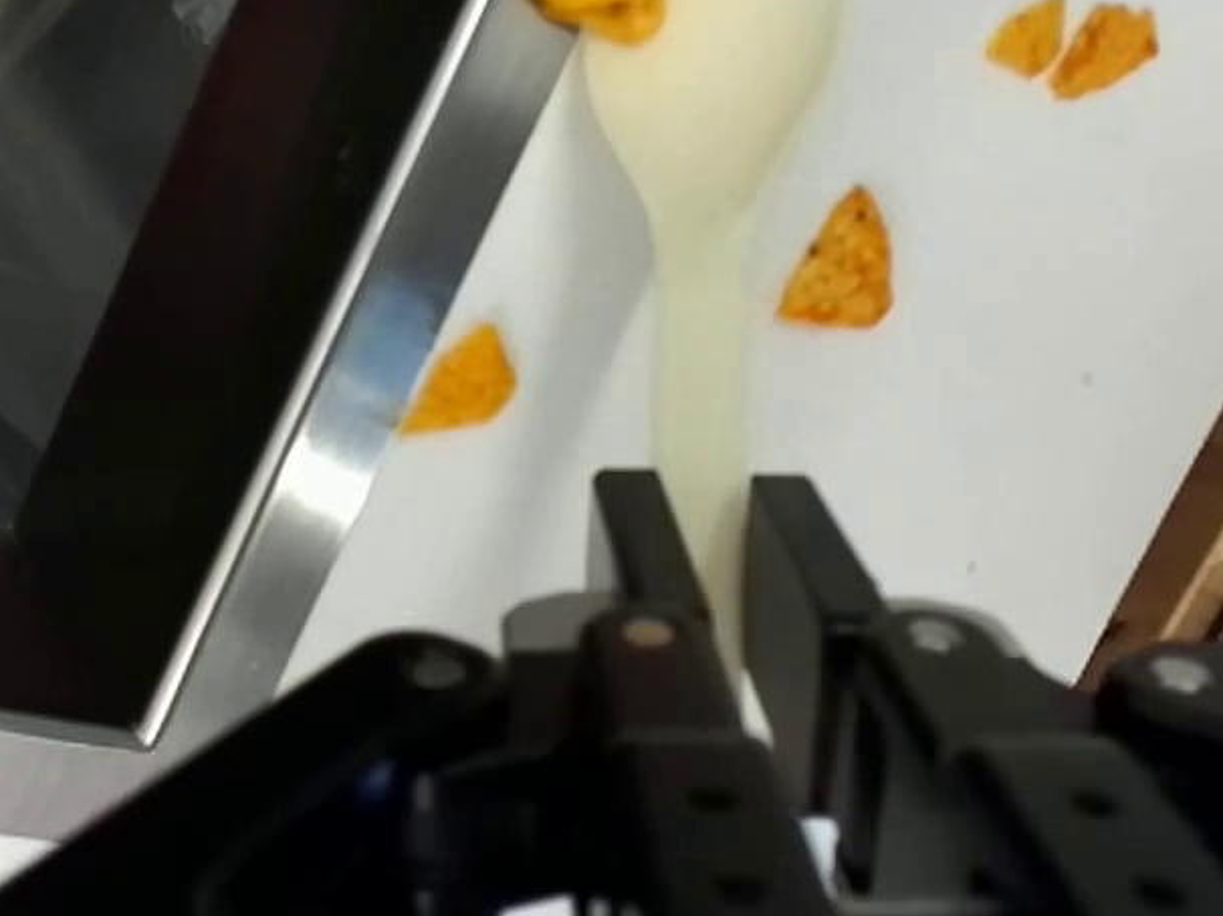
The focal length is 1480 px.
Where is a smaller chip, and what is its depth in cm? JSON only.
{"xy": [467, 388], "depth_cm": 22.7}
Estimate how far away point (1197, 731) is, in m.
0.114
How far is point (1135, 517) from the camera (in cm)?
33.0
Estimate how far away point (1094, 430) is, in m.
0.312
